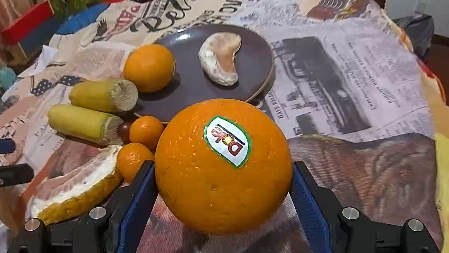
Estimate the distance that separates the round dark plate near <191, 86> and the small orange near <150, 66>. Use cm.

5.5 cm

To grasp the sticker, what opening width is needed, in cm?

1.4 cm

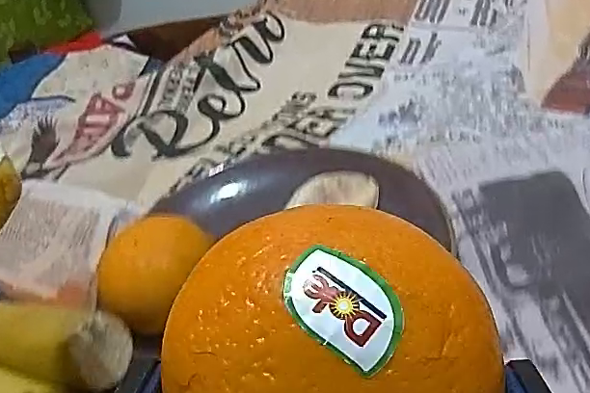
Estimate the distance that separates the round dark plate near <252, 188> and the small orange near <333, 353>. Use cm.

28.3 cm

